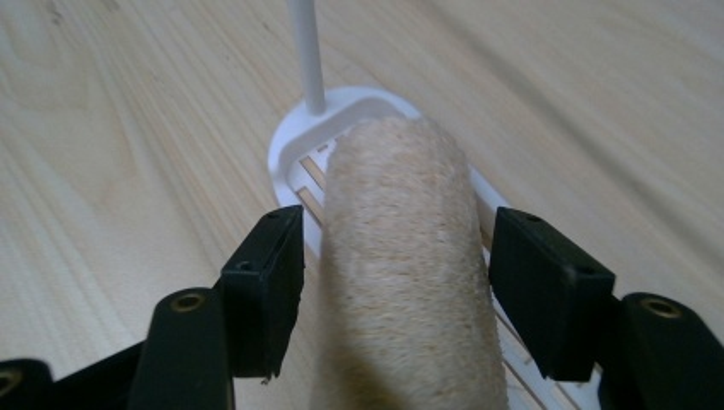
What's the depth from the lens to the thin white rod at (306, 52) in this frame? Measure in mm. The depth is 120 mm.
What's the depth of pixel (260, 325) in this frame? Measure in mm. Depth: 67 mm.
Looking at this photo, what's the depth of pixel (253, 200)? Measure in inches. 5.9 in or so.
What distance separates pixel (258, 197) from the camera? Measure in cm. Its depth is about 15.0 cm.
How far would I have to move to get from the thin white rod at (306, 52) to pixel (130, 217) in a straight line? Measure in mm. Somewhere around 95 mm.
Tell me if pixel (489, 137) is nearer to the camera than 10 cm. No.
